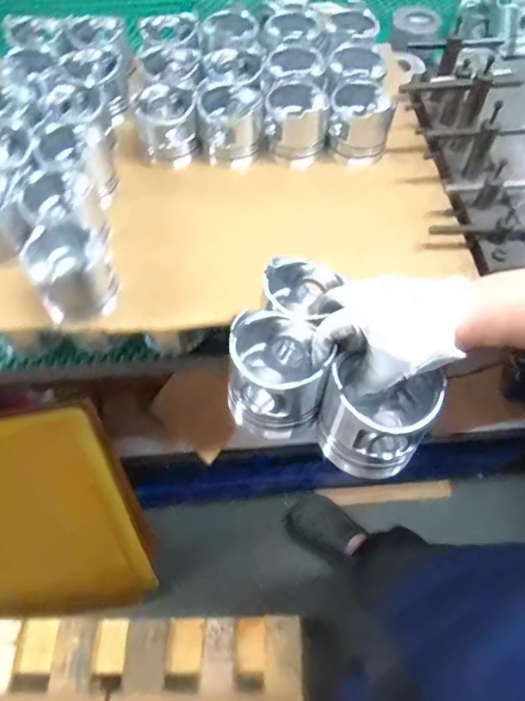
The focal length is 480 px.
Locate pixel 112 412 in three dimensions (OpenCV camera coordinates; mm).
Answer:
(-334, 137, 1070)

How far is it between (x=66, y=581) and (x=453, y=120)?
1.299 meters

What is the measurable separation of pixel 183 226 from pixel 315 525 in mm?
946

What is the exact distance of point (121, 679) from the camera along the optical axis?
111.6 cm

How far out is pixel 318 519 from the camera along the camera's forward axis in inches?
53.49

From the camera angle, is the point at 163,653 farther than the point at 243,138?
Yes

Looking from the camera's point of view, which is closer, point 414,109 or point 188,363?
point 188,363

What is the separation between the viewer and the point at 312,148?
73.9cm

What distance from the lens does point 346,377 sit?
17.25 inches

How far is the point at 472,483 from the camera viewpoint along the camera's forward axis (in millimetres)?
1511

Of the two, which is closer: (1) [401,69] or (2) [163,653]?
(1) [401,69]

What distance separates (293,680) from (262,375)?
0.987 meters

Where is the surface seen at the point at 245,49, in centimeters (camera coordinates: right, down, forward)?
(-2.7, -49.2, 78.6)

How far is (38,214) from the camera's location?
0.586 metres

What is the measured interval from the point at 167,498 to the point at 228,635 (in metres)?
0.360

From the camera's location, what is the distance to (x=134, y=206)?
2.462 ft

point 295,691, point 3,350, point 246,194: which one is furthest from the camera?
point 295,691

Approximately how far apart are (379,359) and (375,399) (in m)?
0.079

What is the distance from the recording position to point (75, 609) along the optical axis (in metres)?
1.208

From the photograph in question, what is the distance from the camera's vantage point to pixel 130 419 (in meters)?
1.080

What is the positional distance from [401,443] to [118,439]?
84.1 centimetres

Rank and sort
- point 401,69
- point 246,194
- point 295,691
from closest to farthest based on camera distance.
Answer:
point 246,194
point 401,69
point 295,691

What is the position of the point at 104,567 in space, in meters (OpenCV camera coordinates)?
(-0.385, 0.528, 1.172)
